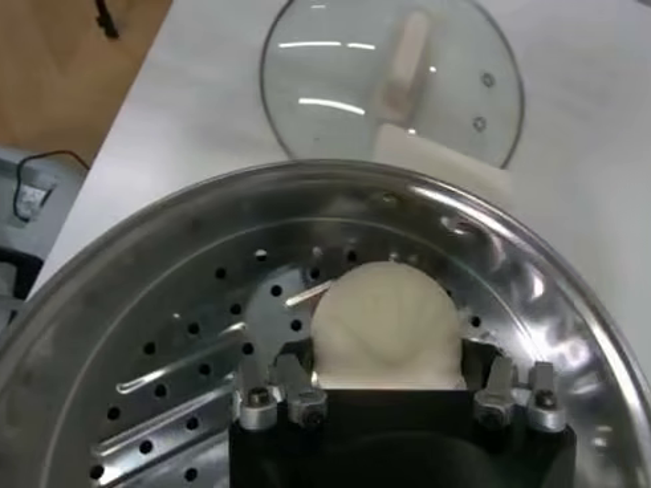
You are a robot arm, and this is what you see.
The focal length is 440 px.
Please tell me the depth of the steamer wall at pixel column 582, row 338 as seen from the camera.
[A] 198 millimeters
[B] 41 millimeters
[C] 19 millimeters
[D] 90 millimeters
[A] 198 millimeters
Please tell me the depth of the surface at column 94, row 377 as seen from the camera.
[A] 449 millimeters
[B] 236 millimeters
[B] 236 millimeters
Please tell me the depth of the surface at column 381, row 199 as seen from the camera.
[A] 222 millimeters
[B] 387 millimeters
[C] 675 millimeters
[A] 222 millimeters
Please tell me the depth of the surface at column 536, row 175 as seen from the camera.
[A] 228 millimeters
[B] 445 millimeters
[C] 117 millimeters
[B] 445 millimeters
Please tell me the depth of the surface at column 177, row 31 as seen from the camera.
[A] 269 millimeters
[B] 92 millimeters
[C] 460 millimeters
[D] 158 millimeters
[C] 460 millimeters
Please tell me the depth of the surface at column 649, row 150 as seen from the camera.
[A] 164 millimeters
[B] 232 millimeters
[C] 461 millimeters
[D] 327 millimeters
[C] 461 millimeters
How far do you reckon the surface at column 177, row 31 is from the steamer wall at pixel column 582, row 338?
[A] 463 millimeters
[B] 135 millimeters
[C] 204 millimeters
[D] 307 millimeters
[A] 463 millimeters
The surface at column 180, row 464 is less than 170 millimeters from camera, true?
[A] Yes
[B] No
[B] No
